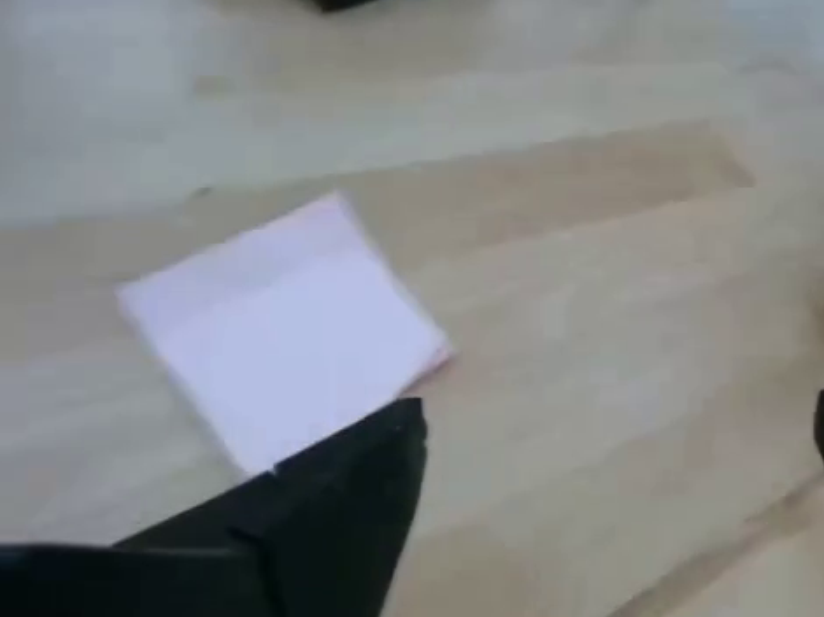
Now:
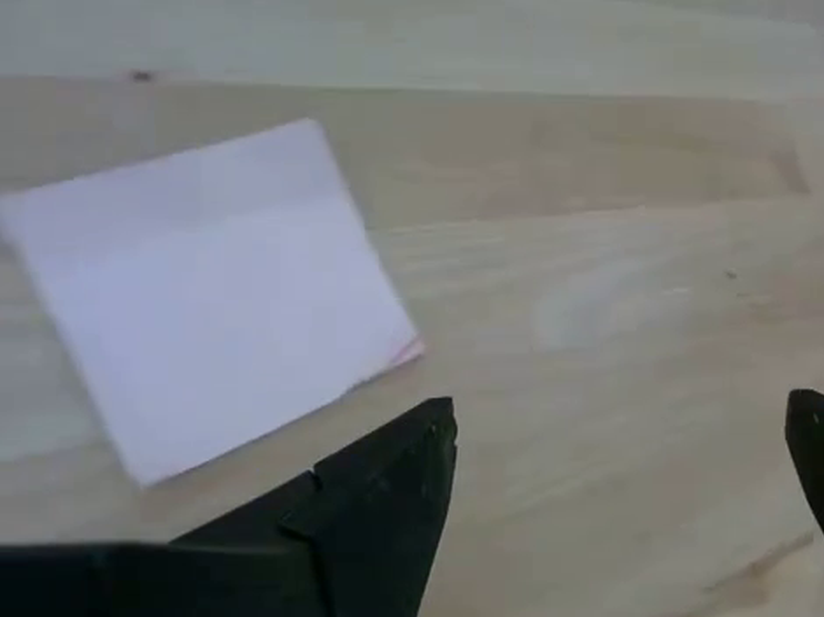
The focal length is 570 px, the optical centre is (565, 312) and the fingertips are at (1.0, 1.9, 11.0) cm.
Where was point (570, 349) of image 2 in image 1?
[576, 335]
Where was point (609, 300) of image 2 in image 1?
[601, 292]
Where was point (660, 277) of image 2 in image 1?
[642, 269]
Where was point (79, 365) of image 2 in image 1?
[192, 401]
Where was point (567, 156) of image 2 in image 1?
[543, 191]
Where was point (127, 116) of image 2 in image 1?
[193, 220]
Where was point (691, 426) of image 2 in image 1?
[693, 386]
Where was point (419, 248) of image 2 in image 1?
[439, 276]
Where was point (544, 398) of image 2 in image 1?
[562, 377]
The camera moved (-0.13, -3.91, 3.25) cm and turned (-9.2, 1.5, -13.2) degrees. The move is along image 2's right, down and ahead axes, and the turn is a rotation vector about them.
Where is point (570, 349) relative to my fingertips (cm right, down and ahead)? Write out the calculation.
In image 1: (576, 335)
Lens distortion: small
With the camera's turn undone = (576, 335) rotated by (9.2, -1.5, 13.2) degrees = (566, 244)
Disparity in y = 244 - 349 = -105 px
Pixels from centre = 244 - 312 = -68 px
Depth = (focal length * move down - pixels from centre * move ahead) / disparity = (570 * (-3.91) - (-68) * 3.25) / (-105) = (-2228.7 - (-221)) / (-105) = -2007.7 / (-105) = 19.1 cm
Right of the camera = (x - centre x) * depth / focal length = (570 - 565) * 19.1 / 570 = 0.2 cm
Down from the camera = (y - centre y) * depth / focal length = (349 - 312) * 19.1 / 570 = 1.2 cm
From the fingertips = (right, down, depth) - fingertips = (0.2, 1.2, 19.1) - (1.0, 1.9, 11.0) = (-0.8, -0.7, 8.1) cm
Between the fingers? no
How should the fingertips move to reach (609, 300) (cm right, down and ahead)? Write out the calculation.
In image 1: (601, 292)
Lens distortion: small
With the camera's turn undone = (601, 292) rotated by (9.2, -1.5, 13.2) degrees = (601, 207)
Disparity in y = 207 - 300 = -93 px
Pixels from centre = 207 - 312 = -105 px
Depth = (focal length * move down - pixels from centre * move ahead) / disparity = (570 * (-3.91) - (-105) * 3.25) / (-93) = (-2228.7 - (-341.25)) / (-93) = -1887.45 / (-93) = 20.3 cm
Right of the camera = (x - centre x) * depth / focal length = (609 - 565) * 20.3 / 570 = 1.6 cm
Down from the camera = (y - centre y) * depth / focal length = (300 - 312) * 20.3 / 570 = -0.4 cm
From the fingertips = (right, down, depth) - fingertips = (1.6, -0.4, 20.3) - (1.0, 1.9, 11.0) = (0.6, -2.3, 9.3) cm
Between the fingers? no
